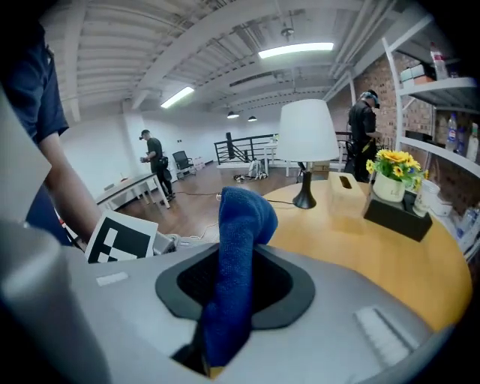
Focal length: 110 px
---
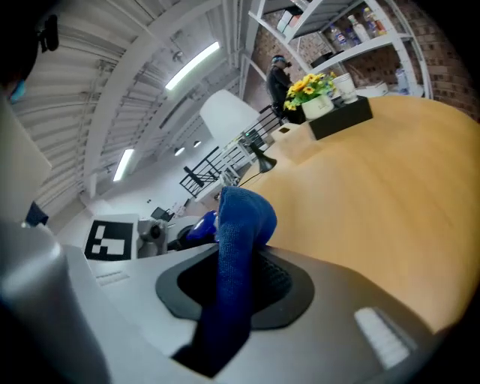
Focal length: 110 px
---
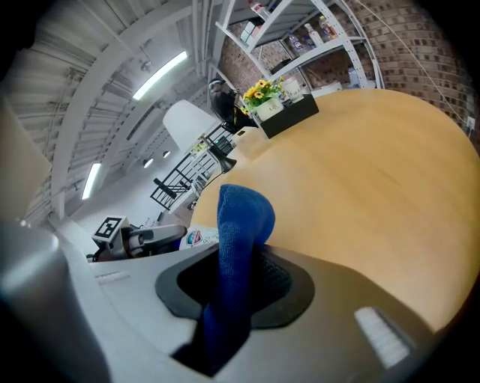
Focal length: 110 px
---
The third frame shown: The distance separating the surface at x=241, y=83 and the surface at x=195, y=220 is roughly 3065 mm.
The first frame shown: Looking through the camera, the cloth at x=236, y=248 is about 79 mm away.
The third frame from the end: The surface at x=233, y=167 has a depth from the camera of 3700 mm.
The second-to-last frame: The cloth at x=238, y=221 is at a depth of 92 mm.
